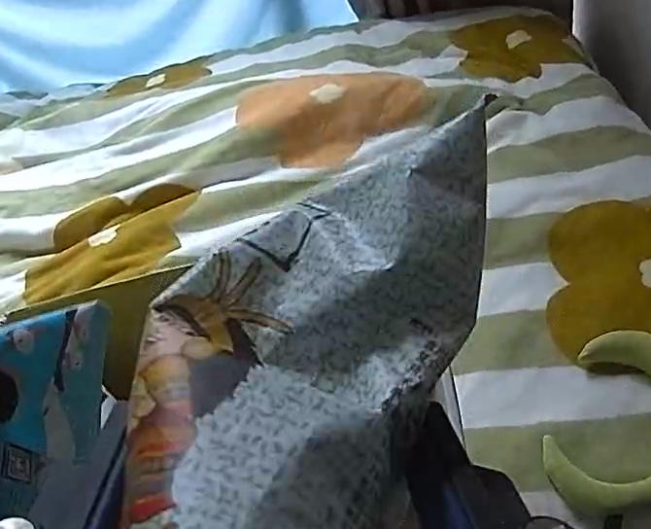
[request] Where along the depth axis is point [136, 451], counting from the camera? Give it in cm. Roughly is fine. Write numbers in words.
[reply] nine centimetres
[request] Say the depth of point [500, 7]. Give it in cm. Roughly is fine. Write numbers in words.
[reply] one hundred sixteen centimetres
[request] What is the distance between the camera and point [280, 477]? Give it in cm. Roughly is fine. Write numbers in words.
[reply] eight centimetres
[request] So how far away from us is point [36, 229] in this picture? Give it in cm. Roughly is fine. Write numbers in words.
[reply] eighty-nine centimetres
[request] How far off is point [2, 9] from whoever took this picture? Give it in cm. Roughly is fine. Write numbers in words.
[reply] one hundred thirty centimetres
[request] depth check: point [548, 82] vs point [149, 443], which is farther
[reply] point [548, 82]
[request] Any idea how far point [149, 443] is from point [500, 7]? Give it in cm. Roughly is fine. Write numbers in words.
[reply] one hundred twenty-nine centimetres
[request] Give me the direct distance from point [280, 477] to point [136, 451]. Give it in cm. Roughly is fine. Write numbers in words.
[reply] two centimetres
